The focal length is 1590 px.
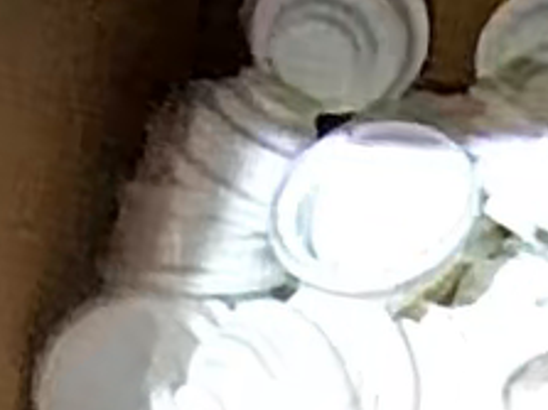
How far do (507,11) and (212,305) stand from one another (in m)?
0.18

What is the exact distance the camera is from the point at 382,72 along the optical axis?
2.243 ft

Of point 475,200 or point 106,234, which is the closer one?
point 475,200

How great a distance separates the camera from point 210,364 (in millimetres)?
586

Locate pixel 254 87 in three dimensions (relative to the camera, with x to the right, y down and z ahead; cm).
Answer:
(-0.8, -5.0, 67.1)

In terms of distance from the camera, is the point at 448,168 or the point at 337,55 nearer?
the point at 448,168

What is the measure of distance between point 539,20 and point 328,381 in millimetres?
183

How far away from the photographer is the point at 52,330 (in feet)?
2.12

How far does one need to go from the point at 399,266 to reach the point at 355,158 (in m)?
0.05

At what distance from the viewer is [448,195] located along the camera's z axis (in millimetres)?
615

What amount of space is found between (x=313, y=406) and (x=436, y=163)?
0.358ft

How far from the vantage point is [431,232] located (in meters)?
0.62

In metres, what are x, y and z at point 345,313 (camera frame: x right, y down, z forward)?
(0.028, 0.043, 0.627)

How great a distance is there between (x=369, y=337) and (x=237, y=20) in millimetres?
154

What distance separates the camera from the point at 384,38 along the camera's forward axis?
2.235ft

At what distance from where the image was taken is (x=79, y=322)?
2.097 ft

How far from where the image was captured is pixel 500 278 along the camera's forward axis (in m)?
0.65

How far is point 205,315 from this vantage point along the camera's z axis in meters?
0.63

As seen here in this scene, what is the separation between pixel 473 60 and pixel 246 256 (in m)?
0.13

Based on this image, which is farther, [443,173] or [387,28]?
[387,28]

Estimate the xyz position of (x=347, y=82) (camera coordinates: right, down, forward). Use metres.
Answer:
(0.032, -0.053, 0.683)
